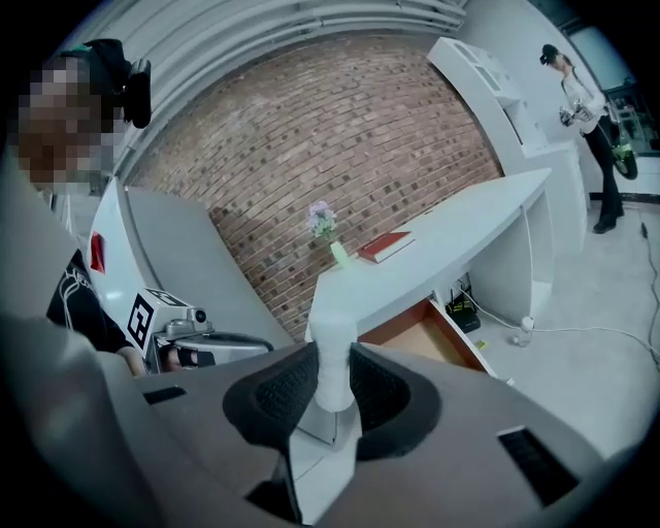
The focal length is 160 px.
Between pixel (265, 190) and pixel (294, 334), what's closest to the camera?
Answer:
Pixel (265, 190).
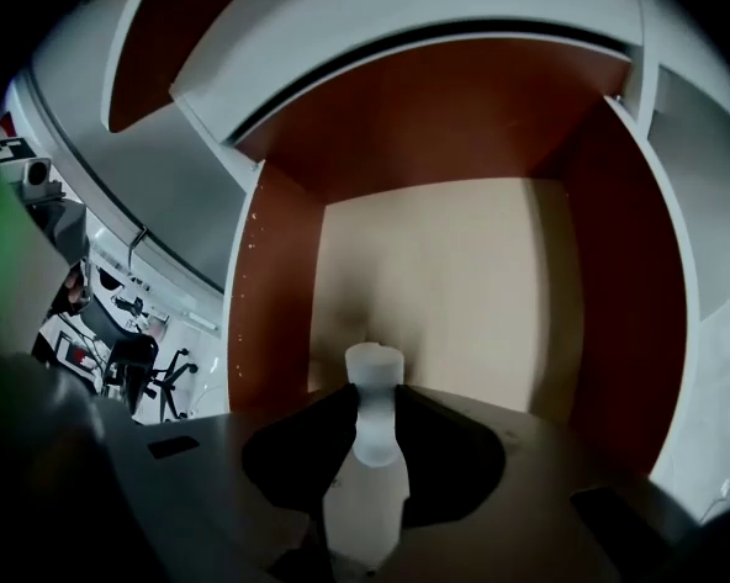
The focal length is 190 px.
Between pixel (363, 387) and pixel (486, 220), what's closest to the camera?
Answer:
Pixel (363, 387).
